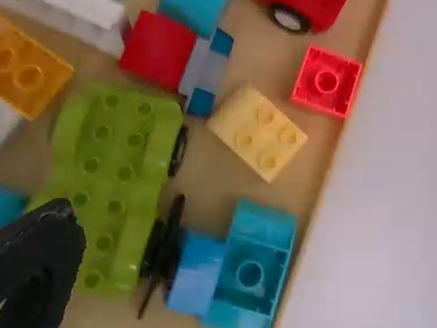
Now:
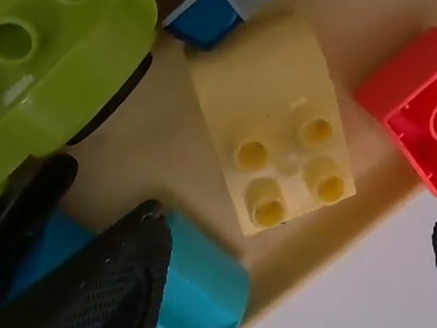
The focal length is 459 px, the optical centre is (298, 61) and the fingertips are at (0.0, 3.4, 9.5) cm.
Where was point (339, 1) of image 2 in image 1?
[253, 67]
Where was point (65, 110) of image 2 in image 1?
[162, 155]
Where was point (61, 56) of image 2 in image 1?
[153, 134]
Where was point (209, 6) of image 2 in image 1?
[198, 96]
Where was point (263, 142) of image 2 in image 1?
[248, 133]
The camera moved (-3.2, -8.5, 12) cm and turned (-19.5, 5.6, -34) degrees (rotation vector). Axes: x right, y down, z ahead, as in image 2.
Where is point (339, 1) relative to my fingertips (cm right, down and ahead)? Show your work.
In image 1: (253, 67)
Lens distortion: small
With the camera's turn undone = (253, 67) rotated by (19.5, -5.6, 34) degrees = (258, -129)
Disparity in y = -129 - 1 = -130 px
Pixels from centre = -129 - 61 = -190 px
Depth = (focal length * move down - pixels from centre * move ahead) / disparity = (459 * (-8.5) - (-190) * 12) / (-130) = (-3901.5 - (-2280)) / (-130) = -1621.5 / (-130) = 12.5 cm
Right of the camera = (x - centre x) * depth / focal length = (339 - 298) * 12.5 / 459 = 1.1 cm
Down from the camera = (y - centre y) * depth / focal length = (1 - 61) * 12.5 / 459 = -1.6 cm
Offset = (right, down, depth) - fingertips = (1.1, -1.6, 12.5) - (0.0, 3.4, 9.5) = (1.1, -5.0, 3.0) cm
If I closed now, would that point be between the fingertips? no
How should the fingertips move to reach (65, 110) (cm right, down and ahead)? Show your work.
In image 1: (162, 155)
Lens distortion: small
With the camera's turn undone = (162, 155) rotated by (19.5, -5.6, 34) degrees = (126, -105)
Disparity in y = -105 - 110 = -215 px
Pixels from centre = -105 - 61 = -166 px
Depth = (focal length * move down - pixels from centre * move ahead) / disparity = (459 * (-8.5) - (-166) * 12) / (-215) = (-3901.5 - (-1992)) / (-215) = -1909.5 / (-215) = 8.9 cm
Right of the camera = (x - centre x) * depth / focal length = (65 - 298) * 8.9 / 459 = -4.5 cm
Down from the camera = (y - centre y) * depth / focal length = (110 - 61) * 8.9 / 459 = 1.0 cm
Offset = (right, down, depth) - fingertips = (-4.5, 1.0, 8.9) - (0.0, 3.4, 9.5) = (-4.5, -2.4, -0.6) cm
If I closed now, would that point be between the fingertips? no
